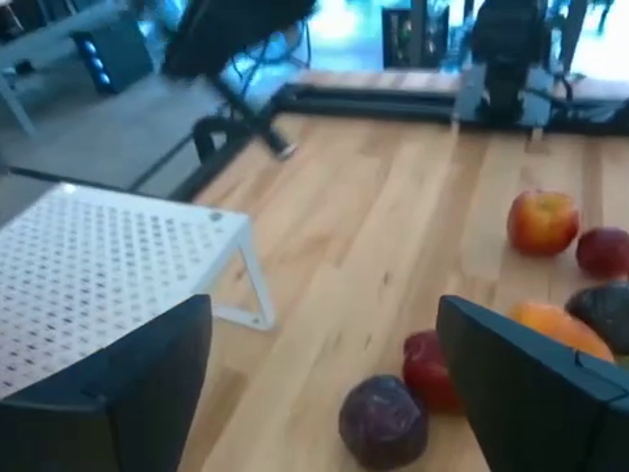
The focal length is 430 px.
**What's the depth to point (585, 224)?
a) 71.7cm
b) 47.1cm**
b

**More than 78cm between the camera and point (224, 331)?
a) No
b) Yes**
a

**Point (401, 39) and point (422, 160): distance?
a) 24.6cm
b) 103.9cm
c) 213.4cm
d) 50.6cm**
c

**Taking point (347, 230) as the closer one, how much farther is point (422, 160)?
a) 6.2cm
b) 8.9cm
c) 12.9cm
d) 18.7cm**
b

